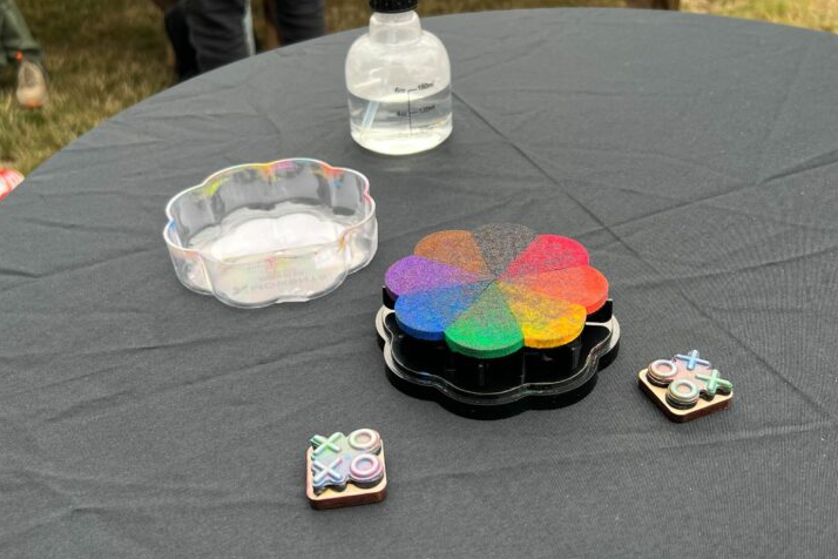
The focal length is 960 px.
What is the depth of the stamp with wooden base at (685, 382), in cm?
80.3
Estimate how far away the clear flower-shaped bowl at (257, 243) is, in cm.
104.2
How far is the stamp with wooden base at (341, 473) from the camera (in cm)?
73.9
